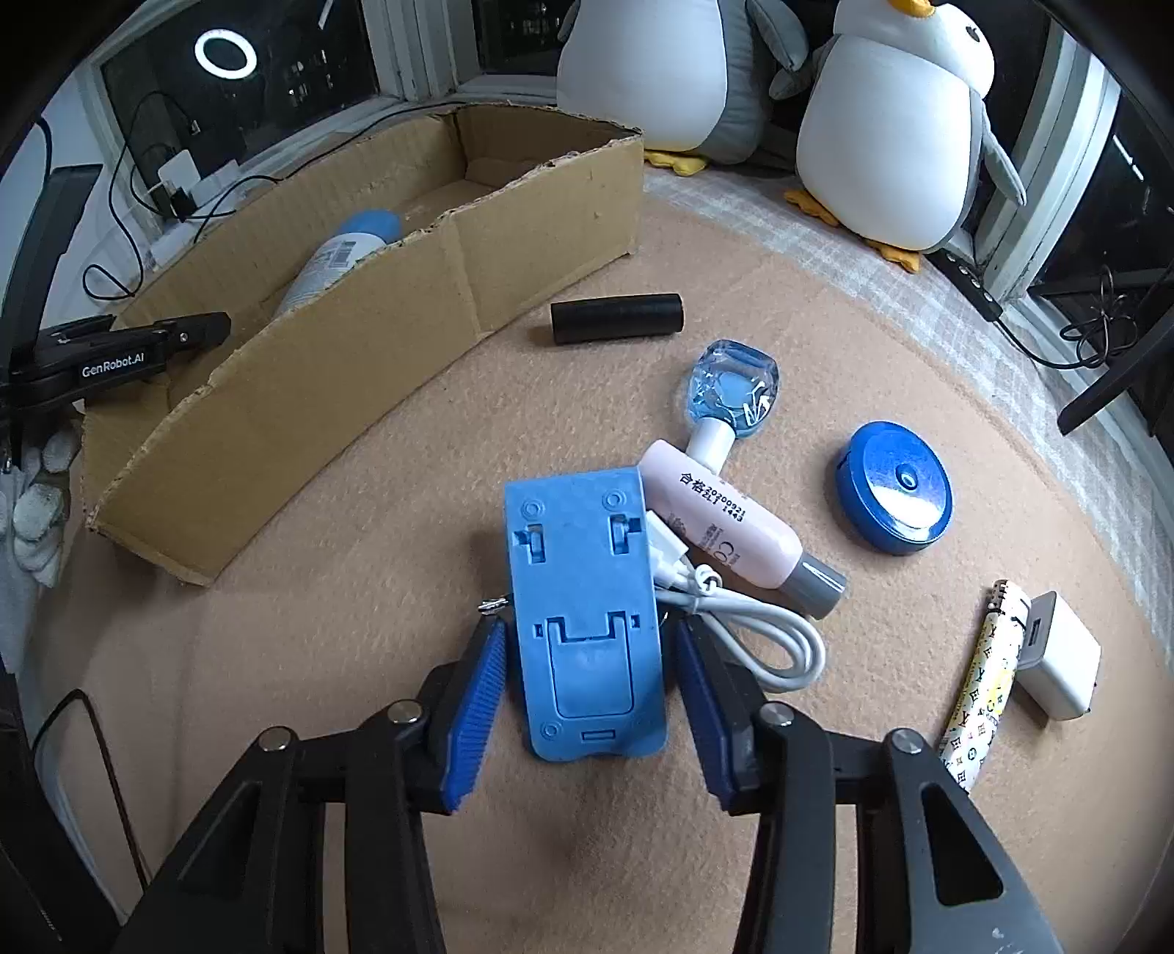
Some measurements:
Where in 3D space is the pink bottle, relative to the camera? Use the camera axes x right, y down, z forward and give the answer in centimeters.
(3.2, -0.1, 12.3)
